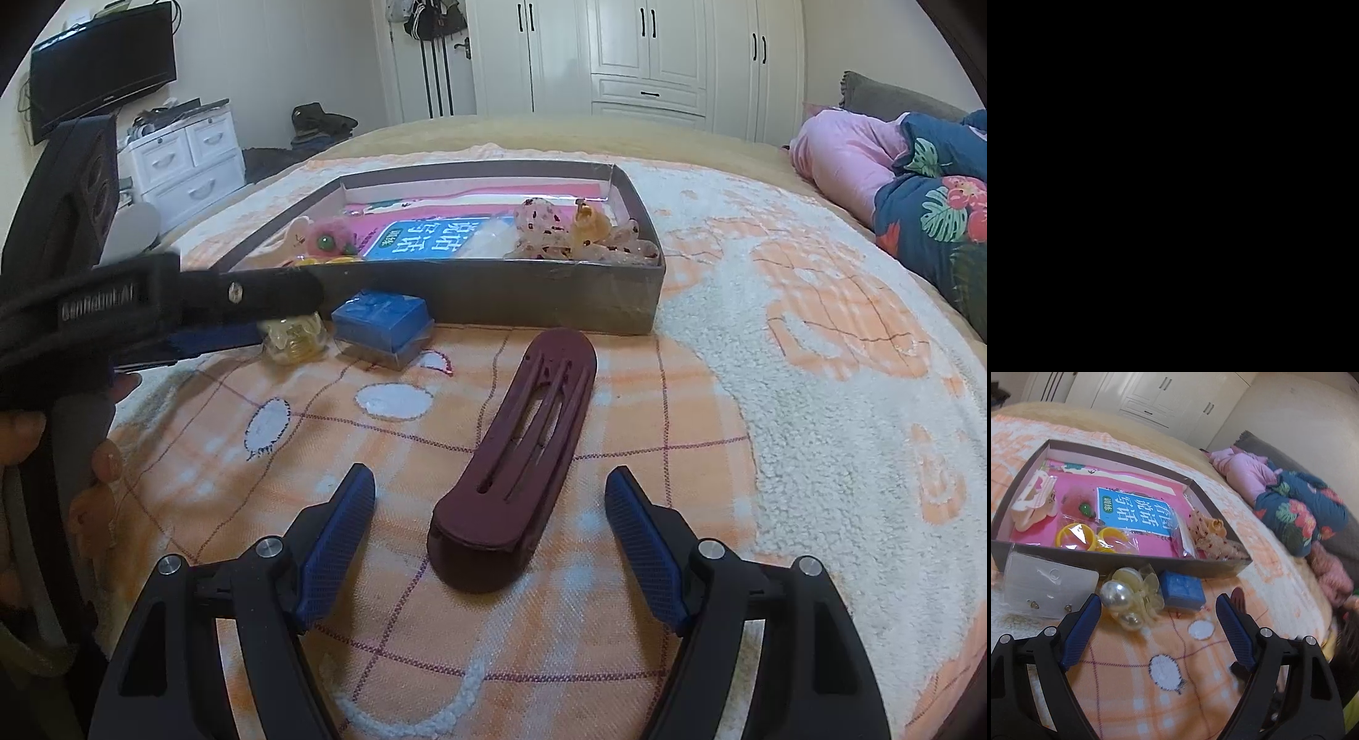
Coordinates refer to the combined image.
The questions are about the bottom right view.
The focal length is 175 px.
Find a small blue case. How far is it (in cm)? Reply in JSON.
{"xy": [1183, 590], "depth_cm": 14.8}
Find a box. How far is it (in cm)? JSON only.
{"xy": [1112, 561], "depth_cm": 12.2}
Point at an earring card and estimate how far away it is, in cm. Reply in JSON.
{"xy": [1050, 590], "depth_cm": 9.2}
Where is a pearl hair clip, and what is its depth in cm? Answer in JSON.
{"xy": [1129, 595], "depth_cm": 11.0}
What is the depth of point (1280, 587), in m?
0.308
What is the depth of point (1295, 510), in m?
0.547
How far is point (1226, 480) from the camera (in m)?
0.973
